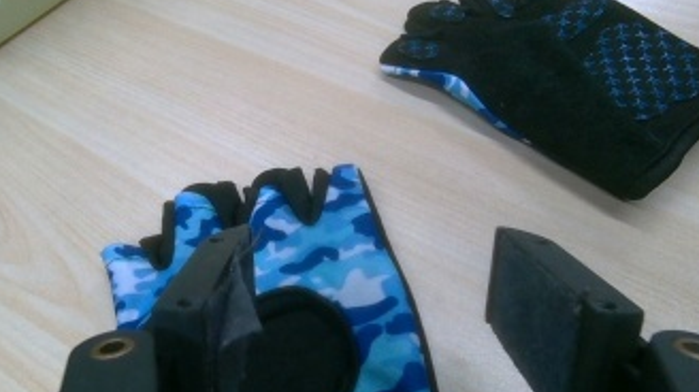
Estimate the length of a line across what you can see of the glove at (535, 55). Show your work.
True size ≈ 11.5 cm
Opposite edges: (436, 2), (696, 141)
Size in pixels = √((696 - 436)² + (141 - 2)²) = 295 px
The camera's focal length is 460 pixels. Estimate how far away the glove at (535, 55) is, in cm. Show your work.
Distance = focal length × true size / size in pixels = 460 × 11.5 / 295 = 17.9 cm
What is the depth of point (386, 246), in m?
0.144
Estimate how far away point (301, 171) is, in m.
0.168
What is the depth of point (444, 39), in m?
0.189
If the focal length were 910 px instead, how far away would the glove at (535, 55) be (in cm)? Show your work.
Distance = focal length × true size / size in pixels = 910 × 11.5 / 295 = 35.5 cm
